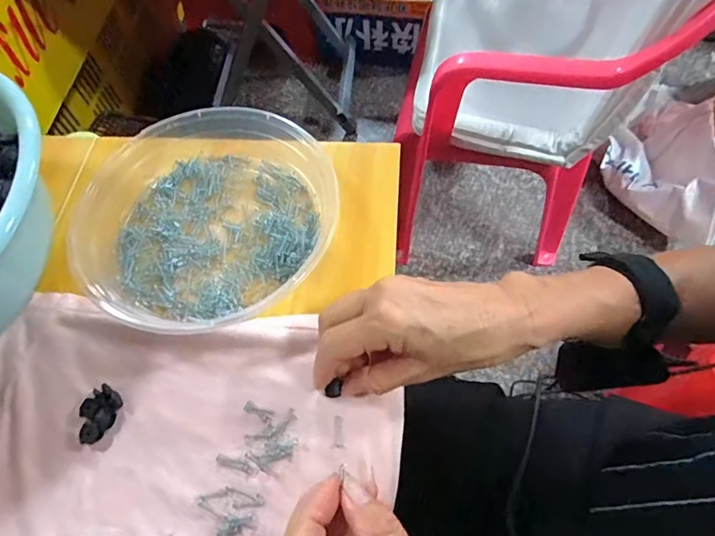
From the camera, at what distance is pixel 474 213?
101.3 centimetres

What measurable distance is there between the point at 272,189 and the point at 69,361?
8.09 inches

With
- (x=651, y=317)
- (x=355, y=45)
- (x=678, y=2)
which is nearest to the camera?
(x=651, y=317)

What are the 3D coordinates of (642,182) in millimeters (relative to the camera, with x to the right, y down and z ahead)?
(574, -173, 925)

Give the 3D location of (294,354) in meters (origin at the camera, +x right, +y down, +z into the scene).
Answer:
(-0.046, 0.063, 0.334)

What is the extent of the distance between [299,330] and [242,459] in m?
0.094

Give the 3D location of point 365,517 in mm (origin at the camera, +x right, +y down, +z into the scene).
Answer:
(4, 120, 220)

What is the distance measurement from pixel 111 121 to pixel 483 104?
1.968 feet

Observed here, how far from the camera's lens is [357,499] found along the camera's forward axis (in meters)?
0.229

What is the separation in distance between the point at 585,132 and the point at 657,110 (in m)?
0.532

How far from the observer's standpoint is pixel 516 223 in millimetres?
995

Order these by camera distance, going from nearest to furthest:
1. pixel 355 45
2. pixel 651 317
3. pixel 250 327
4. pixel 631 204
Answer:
pixel 651 317
pixel 250 327
pixel 631 204
pixel 355 45

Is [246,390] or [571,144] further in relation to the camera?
[571,144]

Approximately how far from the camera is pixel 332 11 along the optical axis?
44.35 inches

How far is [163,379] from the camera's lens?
1.083 feet

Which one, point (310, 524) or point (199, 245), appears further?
point (199, 245)

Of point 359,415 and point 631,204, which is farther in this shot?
point 631,204

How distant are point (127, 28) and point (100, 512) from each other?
107.4 centimetres

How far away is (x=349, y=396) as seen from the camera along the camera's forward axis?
31.9 cm

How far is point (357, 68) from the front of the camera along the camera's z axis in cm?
120.3

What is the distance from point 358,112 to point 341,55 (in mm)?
153

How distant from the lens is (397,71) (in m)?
1.211

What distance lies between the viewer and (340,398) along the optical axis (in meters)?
0.318
